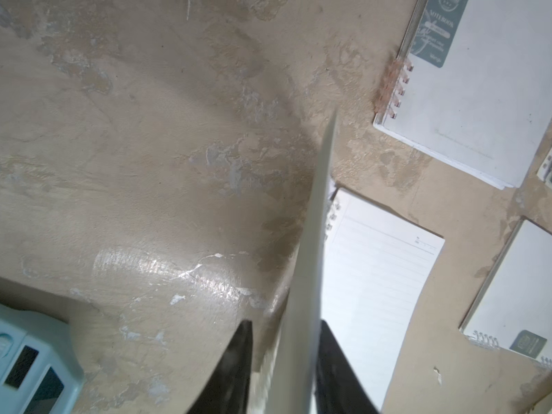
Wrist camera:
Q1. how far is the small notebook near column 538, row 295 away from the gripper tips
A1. Something like 16.3 in.

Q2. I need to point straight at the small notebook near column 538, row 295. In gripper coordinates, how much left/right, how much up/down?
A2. To center the small notebook near column 538, row 295 on the tool axis, the gripper moves 13.5 in to the right and 6.3 in down.

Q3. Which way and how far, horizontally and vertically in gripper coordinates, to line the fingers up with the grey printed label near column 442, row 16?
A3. You'd move 5.1 in to the right and 5.1 in up.

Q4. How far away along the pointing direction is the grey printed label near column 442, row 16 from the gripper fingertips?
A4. 6.7 in forward.

